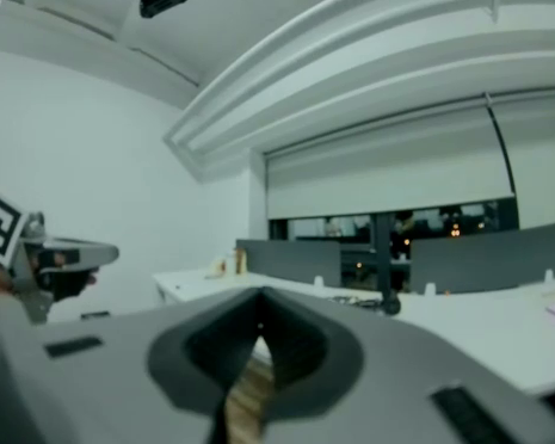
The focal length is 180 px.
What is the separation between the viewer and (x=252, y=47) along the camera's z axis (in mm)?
1466

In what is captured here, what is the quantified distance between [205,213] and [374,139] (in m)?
1.697

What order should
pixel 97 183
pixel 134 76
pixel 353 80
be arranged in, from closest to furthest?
1. pixel 353 80
2. pixel 97 183
3. pixel 134 76

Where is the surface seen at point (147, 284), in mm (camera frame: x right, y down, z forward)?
(-1213, 628, 1430)

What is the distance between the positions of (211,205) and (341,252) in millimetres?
1316

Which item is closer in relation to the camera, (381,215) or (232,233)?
(381,215)

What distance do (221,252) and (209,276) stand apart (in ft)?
1.728

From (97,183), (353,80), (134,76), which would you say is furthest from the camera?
(134,76)

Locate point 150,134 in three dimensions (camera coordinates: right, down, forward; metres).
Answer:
(-1.312, -0.895, 1.464)

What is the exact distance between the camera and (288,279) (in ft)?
3.609

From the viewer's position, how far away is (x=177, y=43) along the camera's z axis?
4.734 feet

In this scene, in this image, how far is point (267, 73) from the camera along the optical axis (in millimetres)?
900

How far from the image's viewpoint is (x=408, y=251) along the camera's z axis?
3.289 feet

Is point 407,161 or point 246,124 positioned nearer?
point 407,161

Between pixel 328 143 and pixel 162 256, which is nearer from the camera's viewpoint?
pixel 328 143

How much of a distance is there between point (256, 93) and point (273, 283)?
49.62 inches

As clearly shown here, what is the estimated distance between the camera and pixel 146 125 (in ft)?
4.638

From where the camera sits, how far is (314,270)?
3.276 feet

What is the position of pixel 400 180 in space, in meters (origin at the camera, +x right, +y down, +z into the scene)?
(0.755, -0.234, 0.978)

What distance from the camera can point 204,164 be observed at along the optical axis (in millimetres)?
1933

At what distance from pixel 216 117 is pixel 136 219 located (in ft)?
3.887

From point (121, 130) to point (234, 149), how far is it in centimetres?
116.3

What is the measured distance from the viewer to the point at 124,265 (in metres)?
1.277
